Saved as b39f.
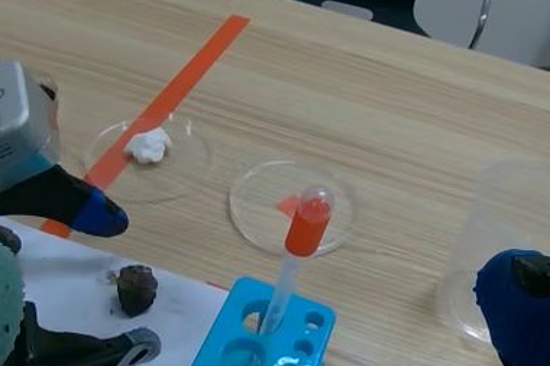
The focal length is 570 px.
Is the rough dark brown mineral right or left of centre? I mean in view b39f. left
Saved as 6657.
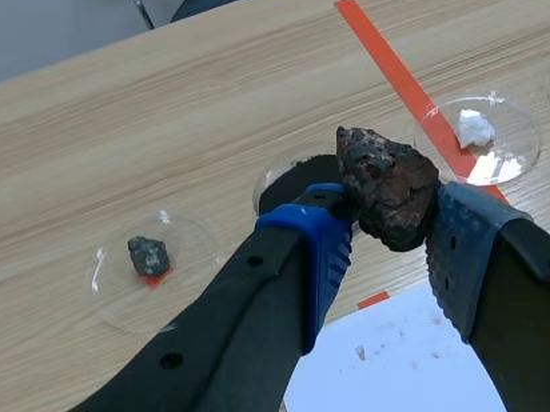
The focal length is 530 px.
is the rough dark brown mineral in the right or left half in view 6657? right
